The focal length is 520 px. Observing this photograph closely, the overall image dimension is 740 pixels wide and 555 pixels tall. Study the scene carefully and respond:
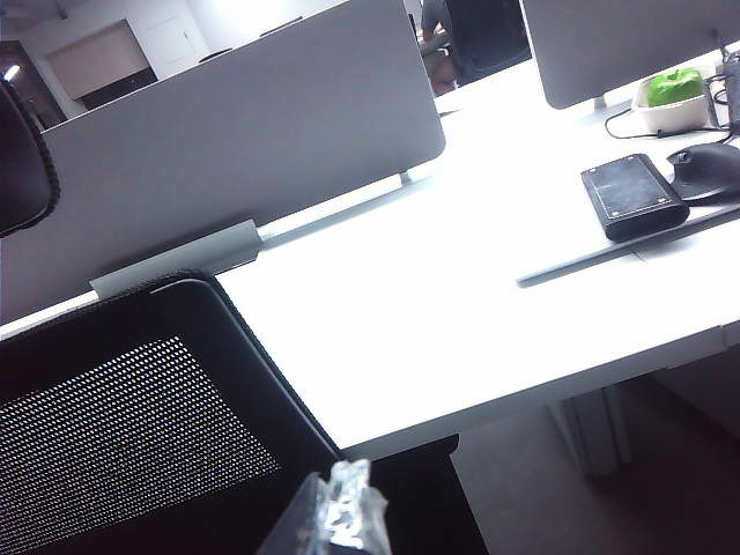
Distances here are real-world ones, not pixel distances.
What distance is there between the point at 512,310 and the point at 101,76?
5366 millimetres

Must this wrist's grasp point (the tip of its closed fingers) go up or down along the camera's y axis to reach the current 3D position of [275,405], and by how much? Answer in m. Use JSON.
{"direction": "down", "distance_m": 0.061}

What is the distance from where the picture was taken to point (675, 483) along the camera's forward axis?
1255 millimetres

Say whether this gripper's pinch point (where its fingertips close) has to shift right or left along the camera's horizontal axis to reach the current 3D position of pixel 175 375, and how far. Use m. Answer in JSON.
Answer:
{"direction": "left", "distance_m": 0.132}

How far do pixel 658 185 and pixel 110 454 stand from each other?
0.620m

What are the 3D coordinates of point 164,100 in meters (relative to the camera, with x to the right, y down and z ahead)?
(-0.415, -0.345, 1.036)

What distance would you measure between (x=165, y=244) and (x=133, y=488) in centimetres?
83.1

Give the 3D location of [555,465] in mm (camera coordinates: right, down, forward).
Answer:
(486, 514, 1435)

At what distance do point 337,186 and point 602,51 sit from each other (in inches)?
24.29

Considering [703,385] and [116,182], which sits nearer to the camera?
[116,182]

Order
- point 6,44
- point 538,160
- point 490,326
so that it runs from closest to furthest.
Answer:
point 490,326, point 538,160, point 6,44

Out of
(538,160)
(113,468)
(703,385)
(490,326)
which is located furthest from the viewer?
(703,385)

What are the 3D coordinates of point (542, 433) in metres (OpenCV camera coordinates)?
(0.486, 0.460, 1.545)

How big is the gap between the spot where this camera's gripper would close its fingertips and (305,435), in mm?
348

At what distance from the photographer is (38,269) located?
118.8 cm

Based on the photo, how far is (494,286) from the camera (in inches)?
25.26

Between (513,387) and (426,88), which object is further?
(426,88)

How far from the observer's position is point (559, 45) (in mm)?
1081

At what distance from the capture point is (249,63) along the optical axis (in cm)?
102.4

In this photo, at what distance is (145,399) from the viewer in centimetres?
37.7

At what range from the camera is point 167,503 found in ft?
1.483

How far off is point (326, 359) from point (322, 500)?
1.809 ft

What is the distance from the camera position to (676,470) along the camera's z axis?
4.208 feet

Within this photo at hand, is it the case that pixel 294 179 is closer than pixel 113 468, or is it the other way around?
pixel 113 468

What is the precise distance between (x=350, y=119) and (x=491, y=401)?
2.559ft

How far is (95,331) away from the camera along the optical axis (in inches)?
13.13

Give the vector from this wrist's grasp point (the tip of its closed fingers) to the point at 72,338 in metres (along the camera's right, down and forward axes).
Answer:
(-0.183, 0.002, 0.237)
